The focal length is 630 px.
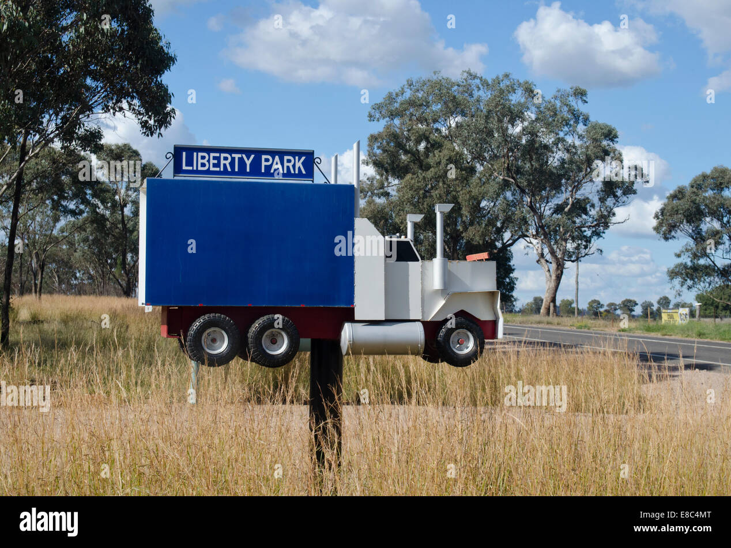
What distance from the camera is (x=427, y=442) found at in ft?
17.6

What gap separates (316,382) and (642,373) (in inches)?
339

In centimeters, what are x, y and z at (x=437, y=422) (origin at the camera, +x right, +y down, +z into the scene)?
(65, 133, 565)

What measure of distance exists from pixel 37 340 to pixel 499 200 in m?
29.1

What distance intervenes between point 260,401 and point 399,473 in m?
3.00

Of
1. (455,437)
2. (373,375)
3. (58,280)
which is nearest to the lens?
(455,437)

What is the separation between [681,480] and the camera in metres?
5.94

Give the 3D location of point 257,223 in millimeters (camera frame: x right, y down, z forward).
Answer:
(-531, -250, 3115)

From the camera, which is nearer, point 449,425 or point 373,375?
point 449,425

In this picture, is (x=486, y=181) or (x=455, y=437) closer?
(x=455, y=437)

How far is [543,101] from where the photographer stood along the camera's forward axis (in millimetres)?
44562

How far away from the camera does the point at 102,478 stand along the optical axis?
569 cm

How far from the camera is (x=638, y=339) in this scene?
28172 mm

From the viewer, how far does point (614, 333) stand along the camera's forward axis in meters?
29.7

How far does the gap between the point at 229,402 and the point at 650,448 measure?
403 cm

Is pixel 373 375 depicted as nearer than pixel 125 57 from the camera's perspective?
Yes

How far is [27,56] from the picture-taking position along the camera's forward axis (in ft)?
48.9

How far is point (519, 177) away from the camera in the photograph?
4378 cm

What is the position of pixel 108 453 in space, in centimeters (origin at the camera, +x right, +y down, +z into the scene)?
(-237, 166, 583)

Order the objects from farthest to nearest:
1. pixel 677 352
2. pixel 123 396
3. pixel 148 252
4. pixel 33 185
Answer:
pixel 33 185 → pixel 677 352 → pixel 123 396 → pixel 148 252

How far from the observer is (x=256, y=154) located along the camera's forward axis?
10.2ft

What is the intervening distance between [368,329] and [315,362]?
4.55 ft

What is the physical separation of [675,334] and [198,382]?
1337 inches
